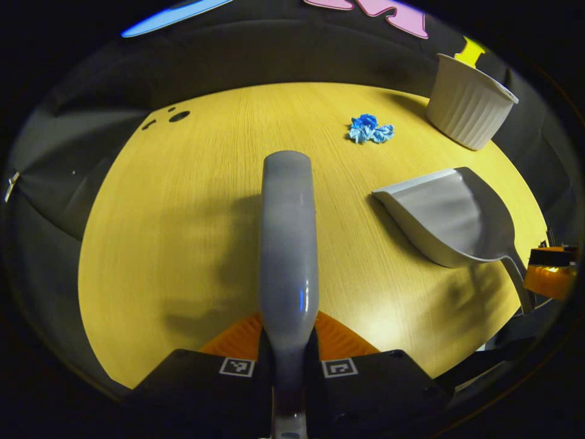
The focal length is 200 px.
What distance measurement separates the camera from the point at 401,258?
0.18m

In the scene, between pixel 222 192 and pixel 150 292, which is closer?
pixel 150 292

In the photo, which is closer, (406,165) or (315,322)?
(315,322)

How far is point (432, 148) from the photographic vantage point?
0.954ft

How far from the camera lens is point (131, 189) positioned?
0.708 feet

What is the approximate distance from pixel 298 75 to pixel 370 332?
2.012 ft

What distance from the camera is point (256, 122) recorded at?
0.961 feet

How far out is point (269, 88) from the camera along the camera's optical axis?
38.7 centimetres

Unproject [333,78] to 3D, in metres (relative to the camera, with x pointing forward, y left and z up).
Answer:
(0.414, -0.119, 0.463)

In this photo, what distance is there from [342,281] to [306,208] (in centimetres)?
8.9

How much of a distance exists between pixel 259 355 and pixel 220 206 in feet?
0.55

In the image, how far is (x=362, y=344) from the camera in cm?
8.3

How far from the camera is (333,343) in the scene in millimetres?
87

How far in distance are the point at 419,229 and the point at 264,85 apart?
51.5 centimetres

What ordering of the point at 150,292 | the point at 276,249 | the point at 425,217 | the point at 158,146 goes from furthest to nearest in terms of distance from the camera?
the point at 158,146, the point at 425,217, the point at 150,292, the point at 276,249

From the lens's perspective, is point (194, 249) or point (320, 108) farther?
point (320, 108)

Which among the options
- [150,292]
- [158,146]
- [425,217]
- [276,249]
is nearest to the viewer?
[276,249]

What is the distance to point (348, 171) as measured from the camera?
0.777ft

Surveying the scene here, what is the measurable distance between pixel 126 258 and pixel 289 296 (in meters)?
0.20

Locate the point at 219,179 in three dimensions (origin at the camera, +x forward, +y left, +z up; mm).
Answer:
(221, 89, 56)

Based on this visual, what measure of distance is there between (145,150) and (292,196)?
33.3 centimetres

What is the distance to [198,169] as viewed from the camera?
23.2 cm

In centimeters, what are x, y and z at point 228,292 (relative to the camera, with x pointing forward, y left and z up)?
(15.5, 5.6, -7.4)
